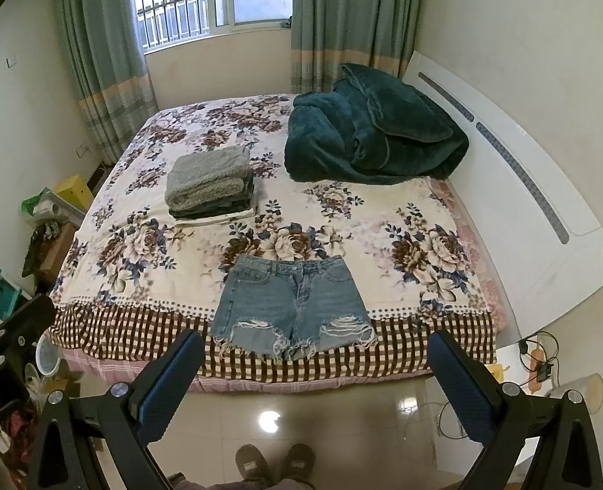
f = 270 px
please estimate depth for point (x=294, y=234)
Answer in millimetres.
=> Close to 996 mm.
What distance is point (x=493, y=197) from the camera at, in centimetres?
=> Point (x=493, y=197) sits about 94.6 cm away.
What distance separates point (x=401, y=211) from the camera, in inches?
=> Roughly 42.6 in.
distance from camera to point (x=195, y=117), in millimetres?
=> Close to 1604 mm.
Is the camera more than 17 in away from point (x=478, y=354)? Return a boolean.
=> True
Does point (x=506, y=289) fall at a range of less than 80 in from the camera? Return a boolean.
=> True
